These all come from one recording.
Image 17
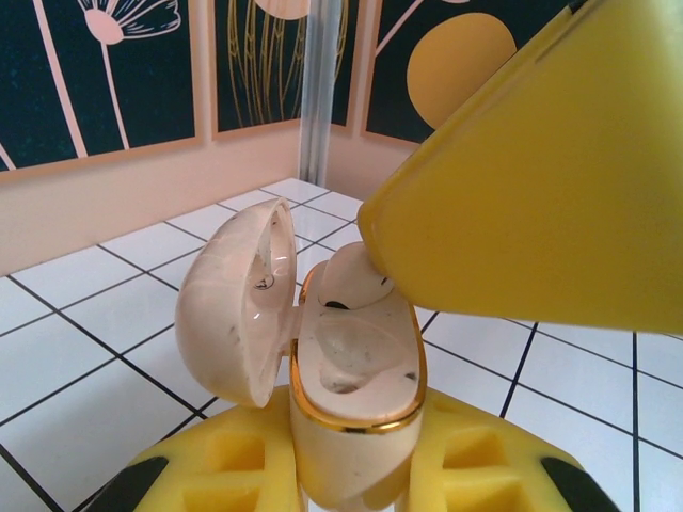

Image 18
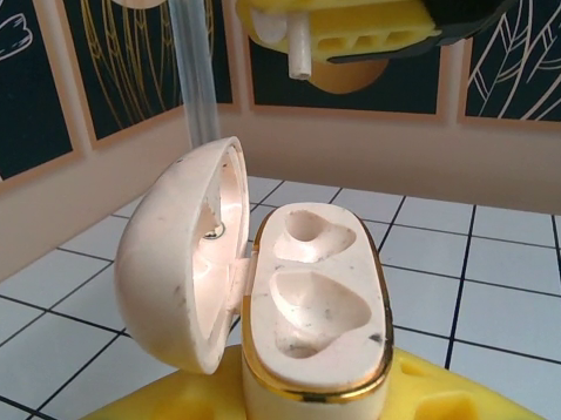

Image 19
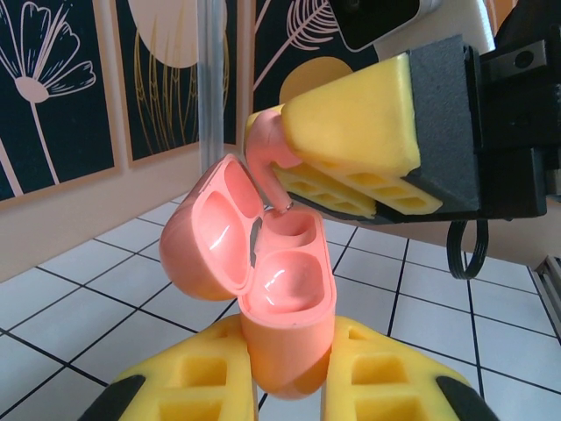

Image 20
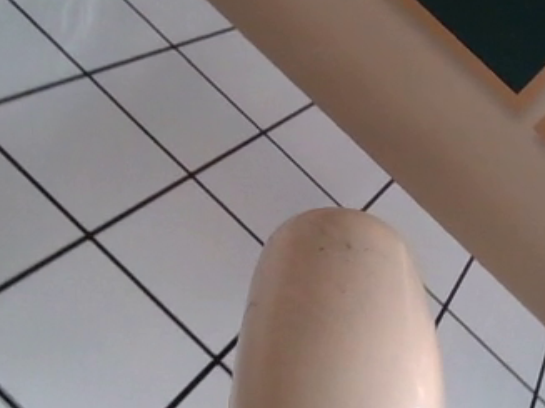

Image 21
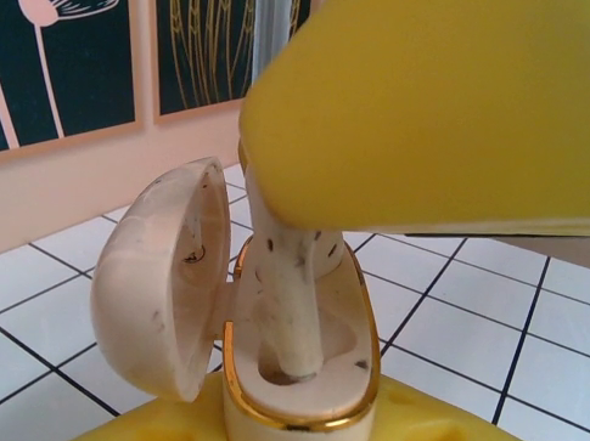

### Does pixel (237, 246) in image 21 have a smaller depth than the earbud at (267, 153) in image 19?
Nope.

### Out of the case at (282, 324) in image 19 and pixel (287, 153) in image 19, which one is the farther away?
Pixel (287, 153) in image 19.

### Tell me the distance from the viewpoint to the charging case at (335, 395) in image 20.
2.3 inches.

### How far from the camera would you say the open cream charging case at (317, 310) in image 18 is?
3.0 inches.

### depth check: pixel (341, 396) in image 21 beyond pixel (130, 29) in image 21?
Nope.

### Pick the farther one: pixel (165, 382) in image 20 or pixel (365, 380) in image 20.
Pixel (165, 382) in image 20.

